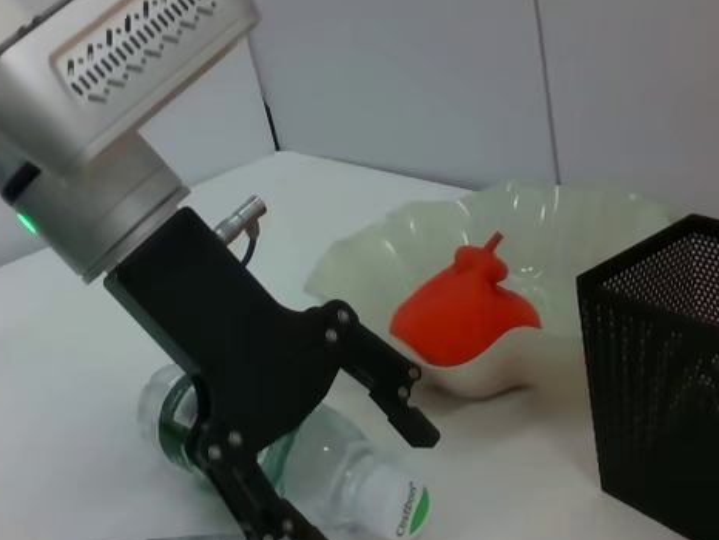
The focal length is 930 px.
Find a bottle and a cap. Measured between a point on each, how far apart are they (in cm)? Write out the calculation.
Bottle: at (324, 466), depth: about 42.3 cm
Cap: at (392, 499), depth: about 39.5 cm
Gap in the image plane: about 2.9 cm
Depth gap = 42.3 - 39.5 = 2.8 cm
Distance = sqrt(gap in the image plane^2 + depth gap^2) = sqrt(2.9^2 + 2.8^2) = 4.0 cm
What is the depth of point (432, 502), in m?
0.449
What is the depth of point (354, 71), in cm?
87.2
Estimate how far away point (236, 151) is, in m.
1.024
